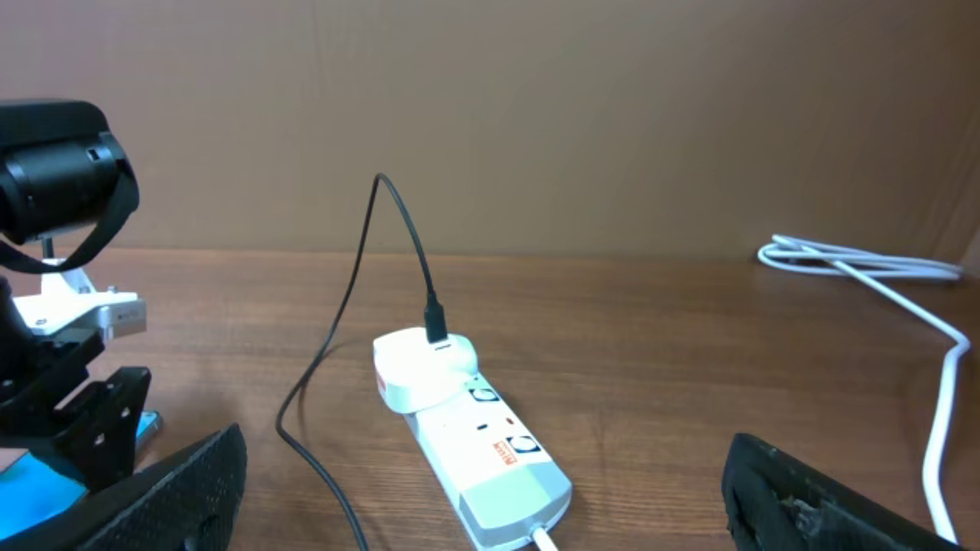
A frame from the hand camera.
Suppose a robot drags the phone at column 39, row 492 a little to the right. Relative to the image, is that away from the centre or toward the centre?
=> Toward the centre.
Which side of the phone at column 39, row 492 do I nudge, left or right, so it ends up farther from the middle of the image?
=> Right.
